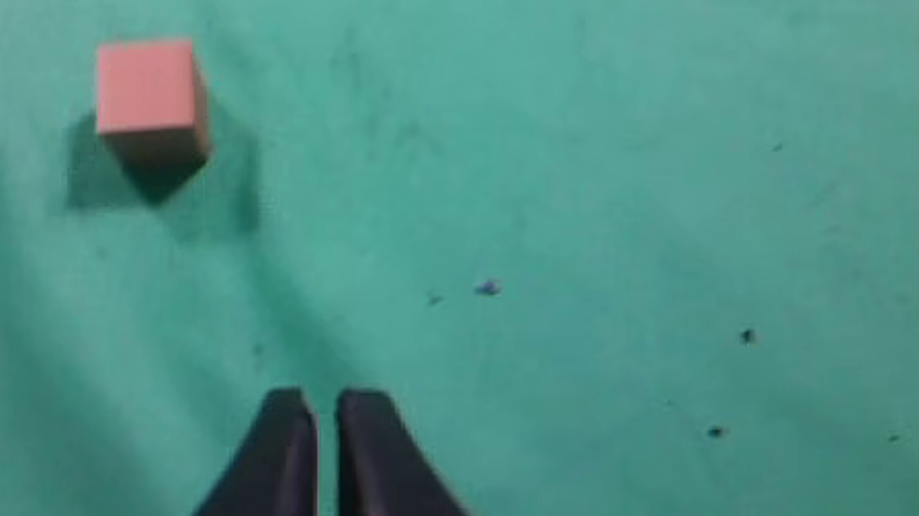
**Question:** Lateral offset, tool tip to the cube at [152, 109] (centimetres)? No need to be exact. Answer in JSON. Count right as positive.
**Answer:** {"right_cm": -5}

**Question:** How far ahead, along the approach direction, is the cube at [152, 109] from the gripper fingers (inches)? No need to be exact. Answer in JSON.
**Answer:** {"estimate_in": 8}

